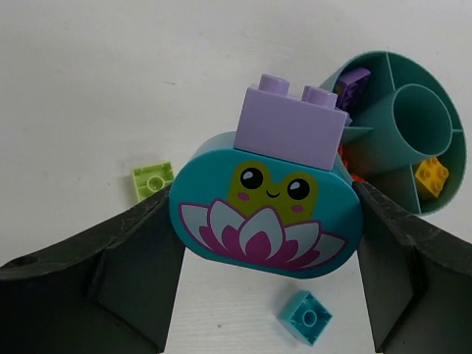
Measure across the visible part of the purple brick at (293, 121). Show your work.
Actual size ≈ 3.1 cm
Edge pixels: (243, 109), (341, 134)
Size in the image = sqrt((341 - 243)^2 + (134 - 109)^2) = 101 px
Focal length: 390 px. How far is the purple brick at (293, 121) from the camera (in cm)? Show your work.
Distance = focal length * actual size / size in the image = 390 * 3.1 / 101 = 12.0 cm
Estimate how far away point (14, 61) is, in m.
0.306
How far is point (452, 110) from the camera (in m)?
0.364
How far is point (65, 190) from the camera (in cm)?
29.5
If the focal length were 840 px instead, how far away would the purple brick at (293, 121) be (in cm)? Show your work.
Distance = focal length * actual size / size in the image = 840 * 3.1 / 101 = 25.8 cm
